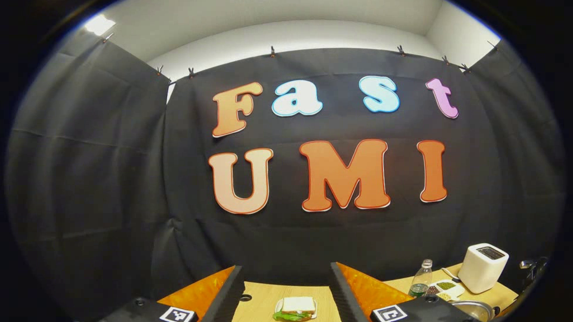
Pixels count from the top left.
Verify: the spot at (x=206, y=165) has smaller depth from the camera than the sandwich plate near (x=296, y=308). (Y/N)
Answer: N
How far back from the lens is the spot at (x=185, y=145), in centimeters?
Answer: 88.5 centimeters, roughly.
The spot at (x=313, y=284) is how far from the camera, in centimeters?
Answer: 62.8 centimeters.
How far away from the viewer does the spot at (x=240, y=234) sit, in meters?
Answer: That's 0.731 meters.
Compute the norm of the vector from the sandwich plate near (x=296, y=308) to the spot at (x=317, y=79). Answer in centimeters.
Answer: roughly 108.6 centimeters
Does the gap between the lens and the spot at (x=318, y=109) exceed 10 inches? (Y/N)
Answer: Y
